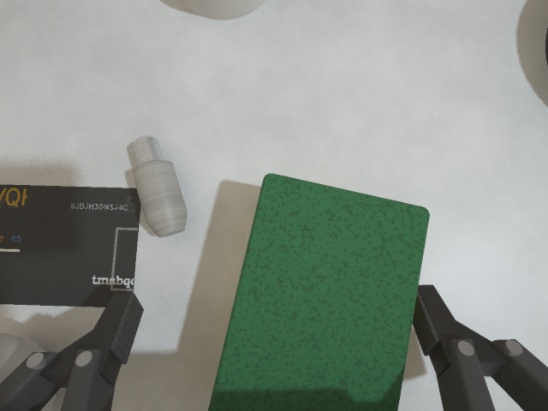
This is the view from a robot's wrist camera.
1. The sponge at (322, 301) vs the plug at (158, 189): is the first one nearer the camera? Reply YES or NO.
YES
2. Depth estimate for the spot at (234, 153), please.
about 14.5 centimeters
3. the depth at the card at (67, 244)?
about 13.9 centimeters
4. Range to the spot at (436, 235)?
about 13.9 centimeters
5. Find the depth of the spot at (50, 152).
about 14.5 centimeters
